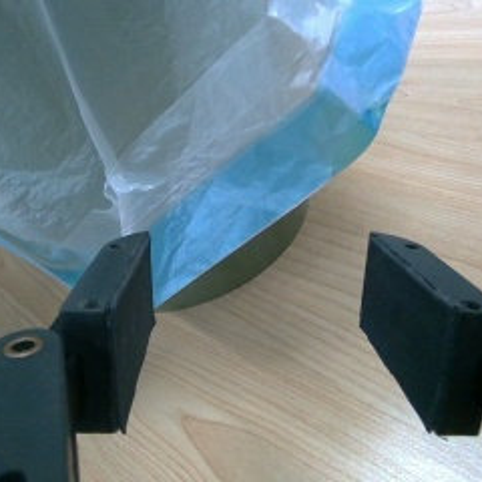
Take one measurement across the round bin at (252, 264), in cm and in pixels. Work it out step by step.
Real size ~ 8.6 cm
Edges: (183, 308), (304, 221)
Apparent size = sqrt((304 - 183)**2 + (308 - 221)**2) = 149 px
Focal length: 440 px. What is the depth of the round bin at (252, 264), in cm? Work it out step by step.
Distance from the camera = focal length * real size / apparent size = 440 * 8.6 / 149 = 25.4 cm
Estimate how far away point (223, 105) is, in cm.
13.5
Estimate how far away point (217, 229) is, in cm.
14.9
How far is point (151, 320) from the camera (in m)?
0.111
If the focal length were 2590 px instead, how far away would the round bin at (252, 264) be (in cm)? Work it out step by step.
Distance from the camera = focal length * real size / apparent size = 2590 * 8.6 / 149 = 149.5 cm
